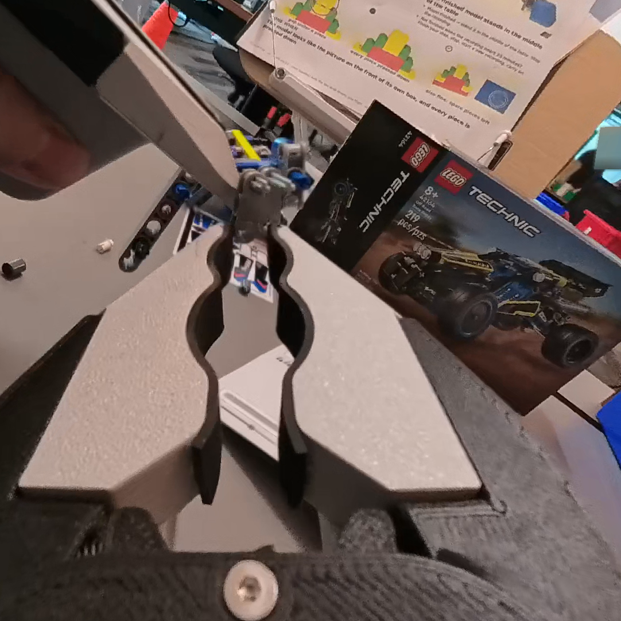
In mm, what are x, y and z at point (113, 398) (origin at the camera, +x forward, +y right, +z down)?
(74, -33, 14)

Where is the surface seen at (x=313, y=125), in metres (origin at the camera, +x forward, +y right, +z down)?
(0.466, -0.001, -0.194)

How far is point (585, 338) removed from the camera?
39.0 centimetres

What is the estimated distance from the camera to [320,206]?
1.304 feet

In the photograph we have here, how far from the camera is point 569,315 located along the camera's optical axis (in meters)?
0.386

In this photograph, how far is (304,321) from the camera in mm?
96

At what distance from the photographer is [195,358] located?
0.274 feet

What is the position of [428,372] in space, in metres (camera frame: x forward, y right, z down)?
(0.087, 0.020, 0.010)

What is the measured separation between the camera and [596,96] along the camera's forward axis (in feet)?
1.505

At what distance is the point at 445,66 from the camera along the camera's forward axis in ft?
1.507

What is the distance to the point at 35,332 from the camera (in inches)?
7.52

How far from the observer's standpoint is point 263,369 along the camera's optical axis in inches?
10.39
